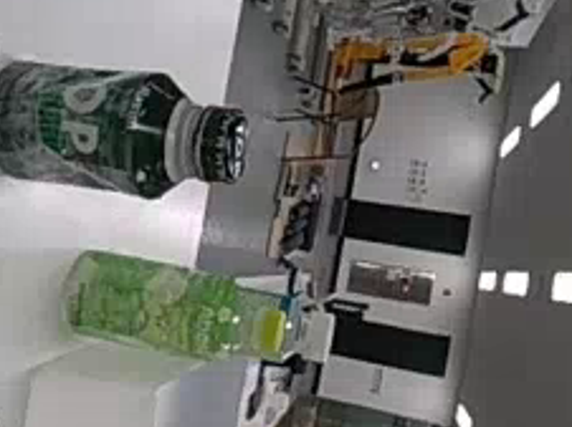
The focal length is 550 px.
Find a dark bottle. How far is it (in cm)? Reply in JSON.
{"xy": [105, 130], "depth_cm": 25.4}
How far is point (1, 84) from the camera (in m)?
0.28
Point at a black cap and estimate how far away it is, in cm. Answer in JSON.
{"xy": [221, 132], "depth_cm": 26.2}
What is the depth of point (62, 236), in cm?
37.2
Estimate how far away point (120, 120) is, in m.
0.25
